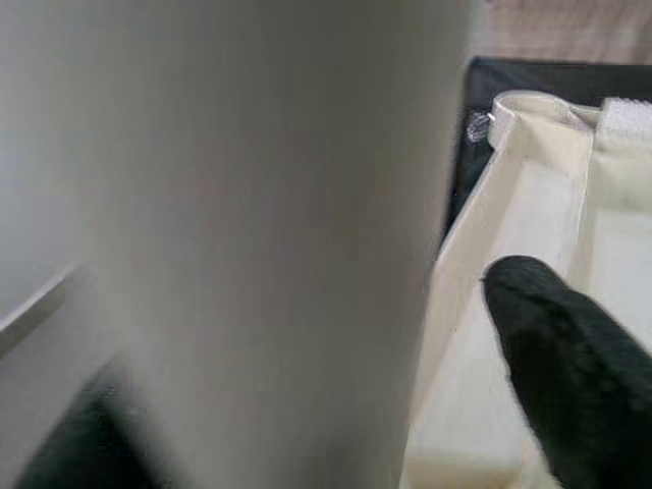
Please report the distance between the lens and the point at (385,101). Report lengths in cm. I'd estimate 9.5 centimeters.
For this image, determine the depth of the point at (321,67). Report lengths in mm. Roughly 80 millimeters.
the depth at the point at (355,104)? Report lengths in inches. Depth: 3.5 inches.
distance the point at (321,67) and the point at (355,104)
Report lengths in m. It comes to 0.011 meters.
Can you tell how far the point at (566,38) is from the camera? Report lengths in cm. Looks like 92.7 centimeters.
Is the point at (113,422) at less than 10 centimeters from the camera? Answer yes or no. yes
